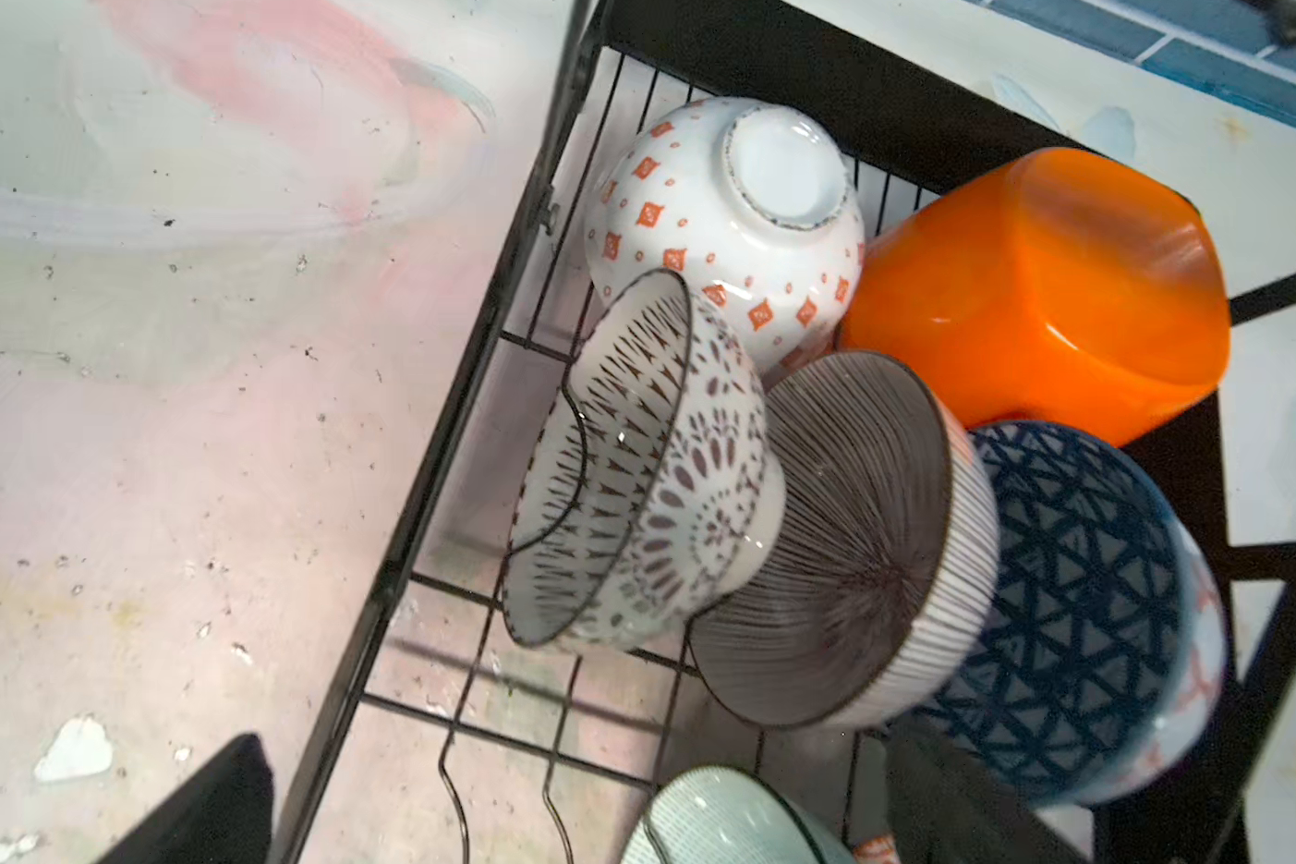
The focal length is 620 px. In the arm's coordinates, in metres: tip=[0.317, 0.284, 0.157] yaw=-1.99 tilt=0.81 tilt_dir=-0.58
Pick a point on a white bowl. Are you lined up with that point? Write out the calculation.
White bowl: pixel (725, 200)
Going straight down, the gripper lands at: (499, 682)
Gap right in the image ≈ 0.067 m
Gap up in the image ≈ 0.147 m
Image right, in the arm's axes = (cos(yaw), sin(yaw)) = (cos(-1.99), sin(-1.99)) = (-0.407, -0.913)
Image up, in the arm's axes = (-sin(yaw), cos(yaw)) = (0.913, -0.407)
Move = gap right × image right + gap up × image up = 0.067 × (-0.407, -0.913) + 0.147 × (0.913, -0.407) = (0.107, -0.121) m
Goal = tip + move = (0.317, 0.284) + (0.107, -0.121) = (0.424, 0.163) m
Distance to move = √(0.107² + (-0.121)²) = 0.162 m
Lined up (within 0.02 m)? 0.162 ≥ 0.02, so no
